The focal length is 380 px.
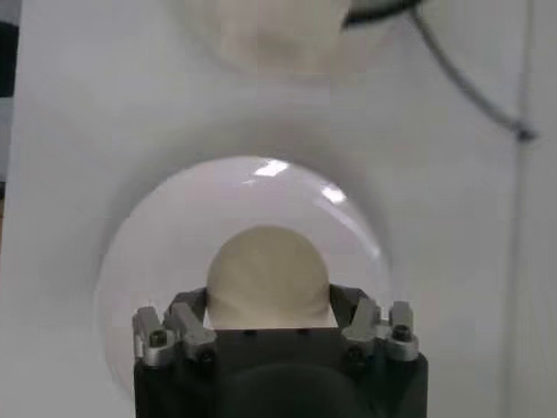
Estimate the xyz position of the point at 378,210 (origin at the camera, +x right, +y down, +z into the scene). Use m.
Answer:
(0.119, 0.002, 0.454)

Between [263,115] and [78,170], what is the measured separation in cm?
21.2

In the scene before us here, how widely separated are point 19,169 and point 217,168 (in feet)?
0.68

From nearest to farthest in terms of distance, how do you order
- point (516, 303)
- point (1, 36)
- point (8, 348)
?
point (8, 348)
point (516, 303)
point (1, 36)

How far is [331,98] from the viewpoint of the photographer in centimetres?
44.7

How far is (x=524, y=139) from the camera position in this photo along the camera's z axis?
1.614ft

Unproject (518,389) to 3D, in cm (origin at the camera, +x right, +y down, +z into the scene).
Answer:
(30.5, 22.9, 48.2)

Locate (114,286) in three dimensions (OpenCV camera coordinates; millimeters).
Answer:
(-170, 80, 375)

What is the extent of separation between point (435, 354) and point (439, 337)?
2.1 cm

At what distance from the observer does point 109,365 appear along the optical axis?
37.4 cm

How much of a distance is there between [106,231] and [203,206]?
108 millimetres

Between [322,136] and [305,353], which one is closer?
[305,353]

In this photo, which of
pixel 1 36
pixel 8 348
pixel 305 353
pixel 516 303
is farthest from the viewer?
pixel 1 36

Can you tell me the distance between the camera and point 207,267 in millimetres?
409

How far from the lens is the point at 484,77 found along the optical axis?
1.592ft

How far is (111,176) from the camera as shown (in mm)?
396

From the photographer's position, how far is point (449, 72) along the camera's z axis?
1.562ft

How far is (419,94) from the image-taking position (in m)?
0.47

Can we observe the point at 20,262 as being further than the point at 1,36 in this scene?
No

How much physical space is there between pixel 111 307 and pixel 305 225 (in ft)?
0.74

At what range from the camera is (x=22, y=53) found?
38.2cm

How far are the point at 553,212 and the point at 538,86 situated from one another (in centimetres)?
16.3

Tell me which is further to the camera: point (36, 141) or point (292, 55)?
point (292, 55)
